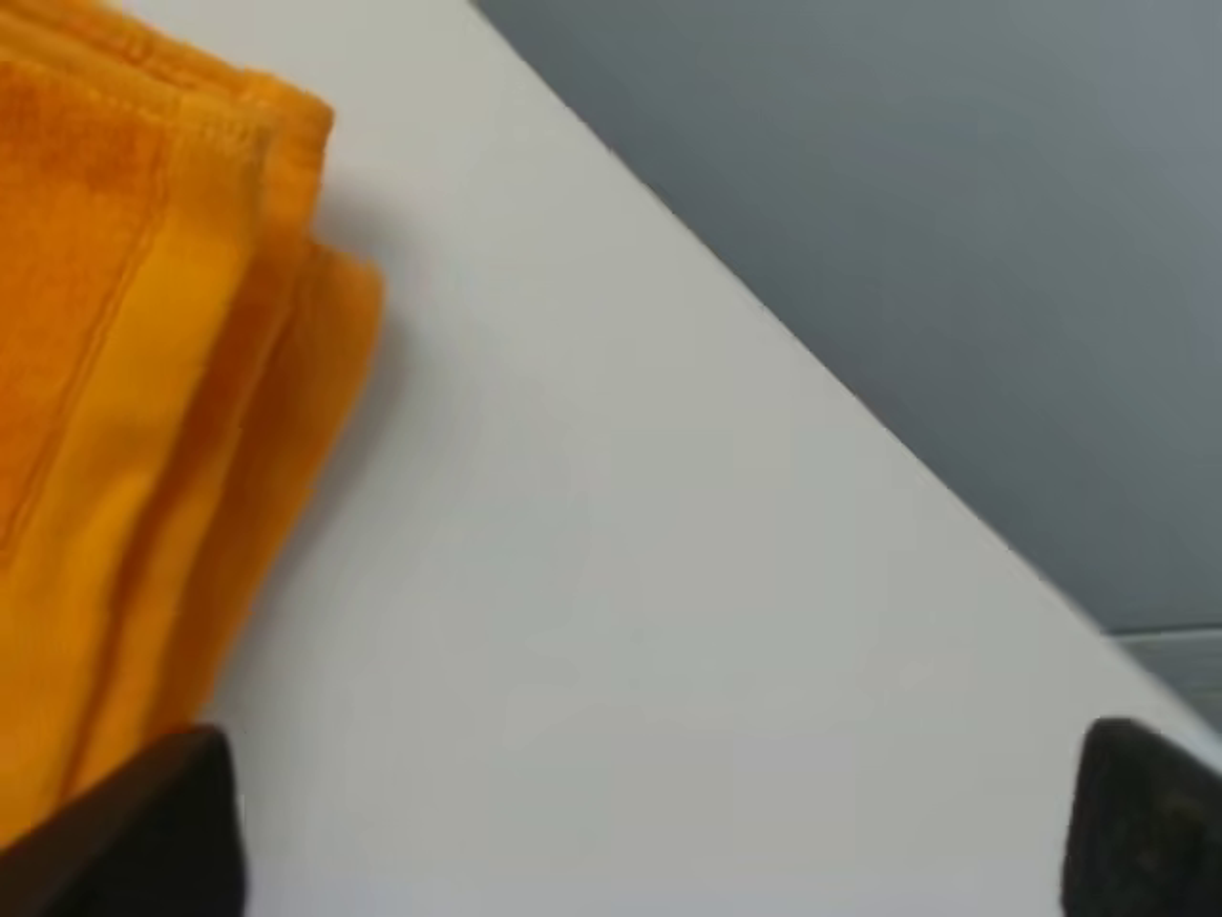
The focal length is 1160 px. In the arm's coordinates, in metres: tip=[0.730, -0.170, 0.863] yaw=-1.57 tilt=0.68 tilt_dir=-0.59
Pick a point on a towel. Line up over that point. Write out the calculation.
Towel: pixel (188, 342)
Going straight down, the gripper lands at: (335, 700)
Gap right in the image ≈ -0.037 m
Gap up in the image ≈ 0.060 m
Image right, in the arm's axes = (cos(yaw), sin(yaw)) = (cos(-1.57), sin(-1.57)) = (0.001, -1.000)
Image up, in the arm's axes = (-sin(yaw), cos(yaw)) = (1.000, 0.001)
Move = gap right * image right + gap up * image up = -0.037 * (0.001, -1.000) + 0.060 * (1.000, 0.001) = (0.060, 0.037) m
Goal = tip + move = (0.730, -0.170) + (0.060, 0.037) = (0.790, -0.133) m
Length of the move = sqrt(0.060^2 + 0.037^2) = 0.070 m
Lined up already (within 0.02 m)? 0.070 >= 0.02, so no
